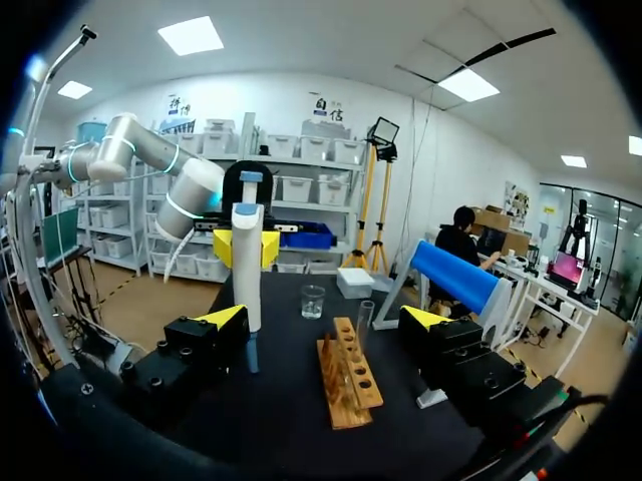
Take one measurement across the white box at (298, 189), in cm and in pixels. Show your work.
Real span ≈ 25.3 cm
Opposite edges: (283, 189), (310, 189)
Apparent span = 310 - 283 = 27 px
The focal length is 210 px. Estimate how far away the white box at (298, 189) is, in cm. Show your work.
Depth = focal length * real span / apparent span = 210 * 25.3 / 27 = 196.8 cm
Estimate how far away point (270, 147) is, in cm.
187.6
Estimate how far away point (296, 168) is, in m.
2.27
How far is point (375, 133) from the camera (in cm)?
169.4
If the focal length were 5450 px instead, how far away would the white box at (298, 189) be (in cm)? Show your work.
Depth = focal length * real span / apparent span = 5450 * 25.3 / 27 = 5106.9 cm
